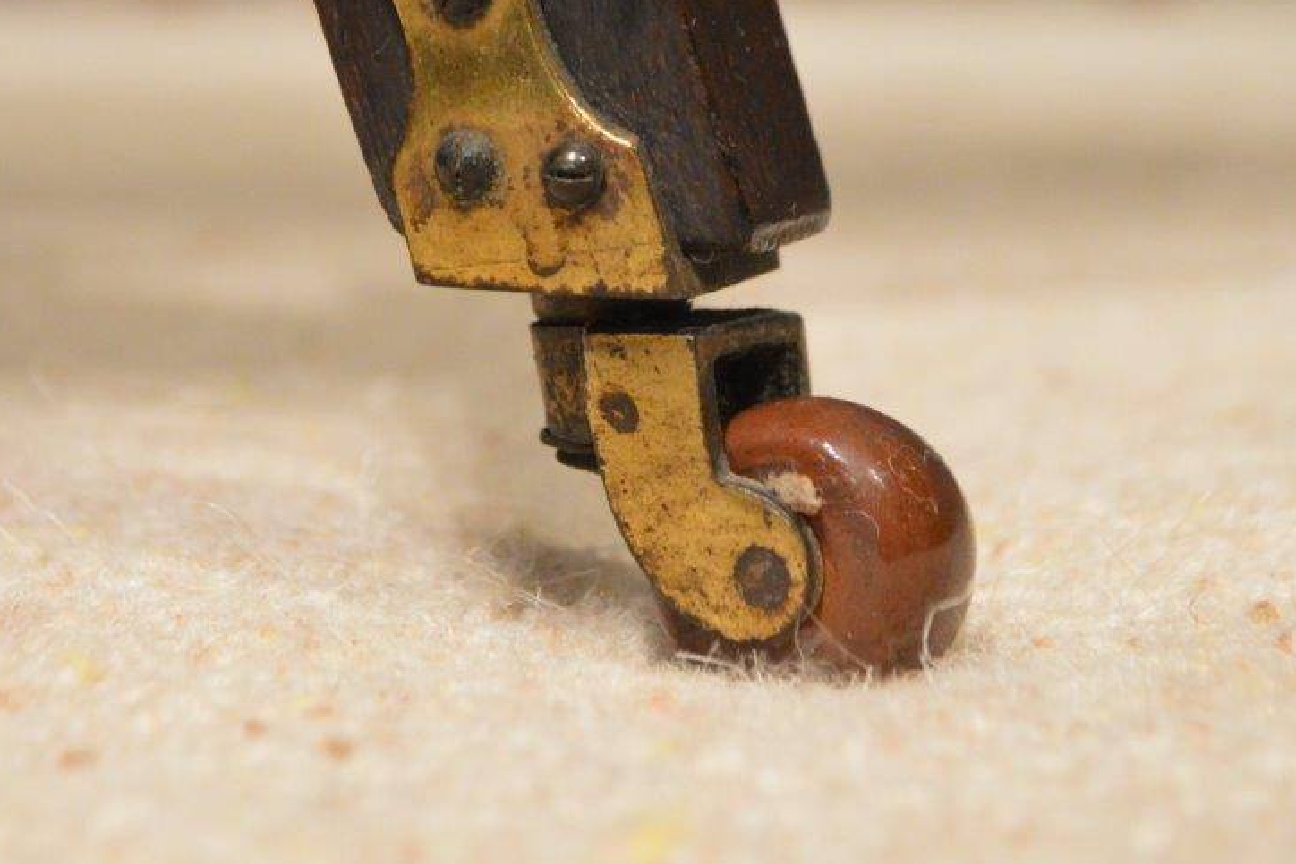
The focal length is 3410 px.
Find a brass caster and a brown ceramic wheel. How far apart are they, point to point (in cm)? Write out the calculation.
Brass caster: at (761, 489), depth: about 33.5 cm
Brown ceramic wheel: at (867, 528), depth: about 33.1 cm
Gap in the image plane: about 1.1 cm
Depth gap = 33.5 - 33.1 = 0.4 cm
Total distance = sqrt(gap in the image plane^2 + depth gap^2) = sqrt(1.1^2 + 0.4^2) = 1.2 cm
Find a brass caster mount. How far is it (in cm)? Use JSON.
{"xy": [623, 288], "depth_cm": 33.6}
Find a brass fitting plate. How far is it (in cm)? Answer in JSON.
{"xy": [494, 70], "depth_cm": 33.8}
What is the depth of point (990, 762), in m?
0.315
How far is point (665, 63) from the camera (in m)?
0.333
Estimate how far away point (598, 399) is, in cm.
34.5
